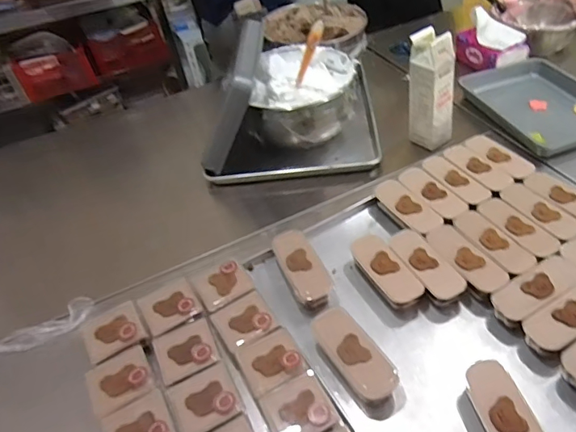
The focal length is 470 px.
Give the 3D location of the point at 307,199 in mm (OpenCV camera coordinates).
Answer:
(45, -36, 1050)

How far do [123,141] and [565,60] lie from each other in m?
1.91

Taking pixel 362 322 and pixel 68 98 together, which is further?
pixel 68 98

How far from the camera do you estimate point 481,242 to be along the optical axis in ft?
2.55

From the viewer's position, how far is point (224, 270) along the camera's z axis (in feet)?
2.71

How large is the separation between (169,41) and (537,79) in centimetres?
154.4

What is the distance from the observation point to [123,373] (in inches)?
28.18

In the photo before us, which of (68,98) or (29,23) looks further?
(68,98)

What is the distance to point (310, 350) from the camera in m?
0.72

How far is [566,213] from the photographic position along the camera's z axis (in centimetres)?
78.4

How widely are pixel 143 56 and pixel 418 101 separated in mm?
1496

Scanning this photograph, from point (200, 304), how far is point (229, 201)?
0.977 ft

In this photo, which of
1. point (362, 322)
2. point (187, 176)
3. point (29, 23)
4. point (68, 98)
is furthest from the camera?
point (68, 98)

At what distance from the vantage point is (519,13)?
1.28m

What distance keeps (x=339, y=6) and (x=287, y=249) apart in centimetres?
80.5

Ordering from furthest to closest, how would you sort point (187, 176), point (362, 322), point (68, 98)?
point (68, 98)
point (187, 176)
point (362, 322)

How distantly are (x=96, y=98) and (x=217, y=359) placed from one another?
1.78 m

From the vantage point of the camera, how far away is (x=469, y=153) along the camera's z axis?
937mm

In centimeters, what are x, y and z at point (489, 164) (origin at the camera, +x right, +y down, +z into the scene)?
(40.5, -10.4, 91.2)

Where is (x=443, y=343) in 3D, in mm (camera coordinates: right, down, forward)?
(238, 196, 706)

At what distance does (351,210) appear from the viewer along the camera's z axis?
3.048 ft

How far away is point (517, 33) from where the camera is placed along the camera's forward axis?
114.5 centimetres

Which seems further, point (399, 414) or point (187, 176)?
point (187, 176)
